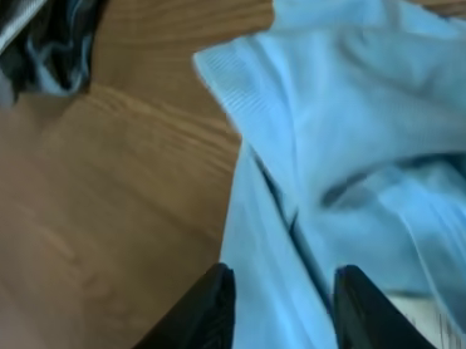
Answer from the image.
As seen in the photo, from the blue cloth located at column 464, row 163 the gripper is off to the left.
Vertical direction in the photo, the small white tag located at column 421, row 311 to the blue cloth located at column 464, row 163: up.
From the camera's view, the hand is located, with respect to the small white tag located at column 421, row 311, on the left.
